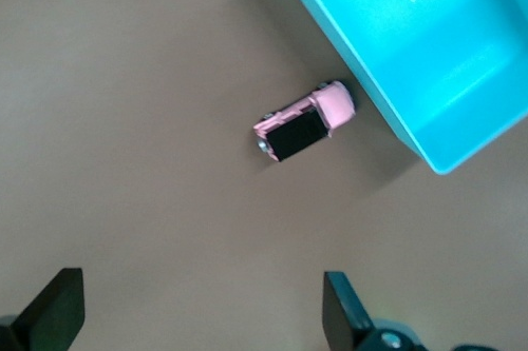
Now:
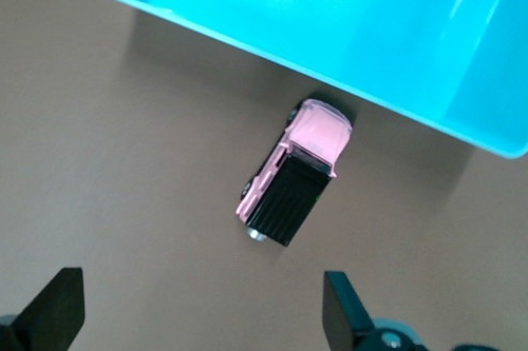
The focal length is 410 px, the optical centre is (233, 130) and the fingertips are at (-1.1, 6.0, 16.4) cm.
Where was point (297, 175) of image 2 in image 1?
[309, 123]
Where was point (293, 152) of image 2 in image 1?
[316, 107]
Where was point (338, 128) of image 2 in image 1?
[347, 108]
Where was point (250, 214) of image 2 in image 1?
[270, 131]
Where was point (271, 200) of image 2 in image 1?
[286, 130]
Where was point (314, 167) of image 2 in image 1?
[323, 123]
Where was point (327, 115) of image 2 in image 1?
[345, 97]
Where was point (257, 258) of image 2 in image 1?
[246, 164]
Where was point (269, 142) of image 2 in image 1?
[297, 95]
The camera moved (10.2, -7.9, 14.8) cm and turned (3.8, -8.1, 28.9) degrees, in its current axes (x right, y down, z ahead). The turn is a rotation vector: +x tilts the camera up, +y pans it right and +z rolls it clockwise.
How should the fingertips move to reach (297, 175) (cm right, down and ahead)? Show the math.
Same point in image 1: (309, 123)
Lens distortion: small
Corrected for the turn = (309, 123) rotated by (-3.8, 8.1, -28.9) degrees = (362, 98)
Disparity in y = 98 − 175 = -77 px
Pixels from centre = 98 − 130 = -32 px
Depth = (focal length × move down − pixels from centre × move ahead) / disparity = (410 × (-7.9) − (-32) × 14.8) / (-77) = (-3239 − (-473.6)) / (-77) = -2765.4 / (-77) = 35.9 cm
Right of the camera = (x − centre x) × depth / focal length = (297 − 233) × 35.9 / 410 = 5.6 cm
Down from the camera = (y − centre y) × depth / focal length = (175 − 130) × 35.9 / 410 = 3.9 cm
Offset = (right, down, depth) − fingertips = (5.6, 3.9, 35.9) − (-1.1, 6.0, 16.4) = (6.7, -2.1, 19.5) cm
If I closed now, would that point be between the fingertips? no
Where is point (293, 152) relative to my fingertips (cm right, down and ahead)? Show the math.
Same point in image 1: (316, 107)
Lens distortion: small
Corrected for the turn = (316, 107) rotated by (-3.8, 8.1, -28.9) degrees = (360, 80)
Disparity in y = 80 − 152 = -72 px
Pixels from centre = 80 − 130 = -50 px
Depth = (focal length × move down − pixels from centre × move ahead) / disparity = (410 × (-7.9) − (-50) × 14.8) / (-72) = (-3239 − (-740)) / (-72) = -2499 / (-72) = 34.7 cm
Right of the camera = (x − centre x) × depth / focal length = (293 − 233) × 34.7 / 410 = 5.1 cm
Down from the camera = (y − centre y) × depth / focal length = (152 − 130) × 34.7 / 410 = 1.9 cm
Offset = (right, down, depth) − fingertips = (5.1, 1.9, 34.7) − (-1.1, 6.0, 16.4) = (6.2, -4.1, 18.3) cm
If I closed now, would that point be between the fingertips? no
